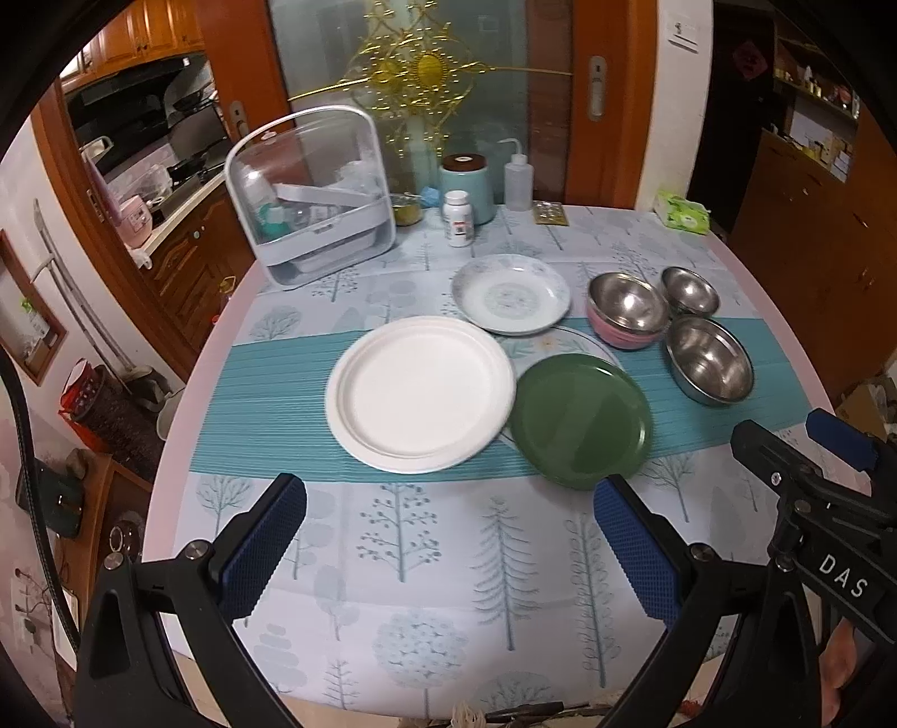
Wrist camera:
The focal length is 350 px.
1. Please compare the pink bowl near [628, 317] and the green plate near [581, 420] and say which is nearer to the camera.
The green plate.
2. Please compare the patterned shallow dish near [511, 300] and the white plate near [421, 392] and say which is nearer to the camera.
The white plate.
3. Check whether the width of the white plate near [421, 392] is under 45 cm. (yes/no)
Yes.
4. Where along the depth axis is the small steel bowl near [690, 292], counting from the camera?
44.6 cm.
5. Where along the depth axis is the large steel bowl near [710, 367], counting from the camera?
39.7 cm.
